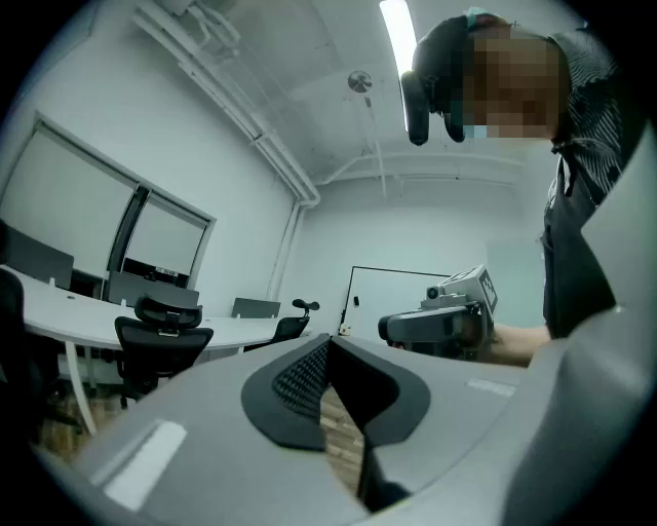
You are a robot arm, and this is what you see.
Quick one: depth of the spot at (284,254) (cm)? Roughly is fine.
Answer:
Approx. 261cm
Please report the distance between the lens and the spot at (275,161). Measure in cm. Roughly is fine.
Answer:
Approx. 190cm
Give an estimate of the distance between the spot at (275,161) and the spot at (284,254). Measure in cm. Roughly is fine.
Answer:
Approx. 147cm
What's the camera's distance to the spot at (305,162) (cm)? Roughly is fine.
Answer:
Approx. 276cm
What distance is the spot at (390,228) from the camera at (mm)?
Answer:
Approx. 2353mm
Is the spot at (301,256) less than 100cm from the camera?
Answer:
No
